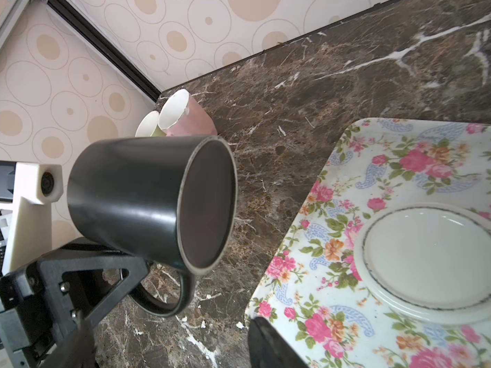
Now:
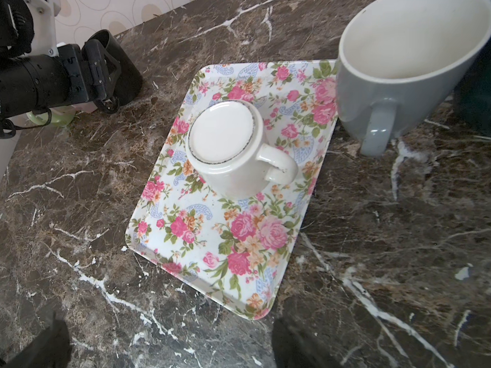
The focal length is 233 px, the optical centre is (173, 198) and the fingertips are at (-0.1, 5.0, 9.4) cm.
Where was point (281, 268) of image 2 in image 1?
out of view
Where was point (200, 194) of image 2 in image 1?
[354, 295]
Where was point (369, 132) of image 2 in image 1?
out of view
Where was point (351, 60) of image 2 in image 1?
out of view
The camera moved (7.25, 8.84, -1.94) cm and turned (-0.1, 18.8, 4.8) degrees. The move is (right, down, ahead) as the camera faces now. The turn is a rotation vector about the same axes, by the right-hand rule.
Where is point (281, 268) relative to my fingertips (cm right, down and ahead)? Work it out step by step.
Same point in image 1: out of view, so can't triangulate
Depth: about 23.3 cm
Right of the camera: about 10.8 cm
Down from the camera: about 6.6 cm
From the fingertips = (right, down, depth) - fingertips = (10.8, 6.6, 23.3) - (-0.1, 5.0, 9.4) = (10.9, 1.6, 13.9) cm
Between the fingers? no
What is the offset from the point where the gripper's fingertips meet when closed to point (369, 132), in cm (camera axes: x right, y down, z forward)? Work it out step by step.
Same point in image 1: out of view, so can't triangulate
Depth: about 17.1 cm
Right of the camera: about 14.5 cm
Down from the camera: about -4.6 cm
From the fingertips = (right, down, depth) - fingertips = (14.5, -4.6, 17.1) - (-0.1, 5.0, 9.4) = (14.6, -9.6, 7.7) cm
Between the fingers? no
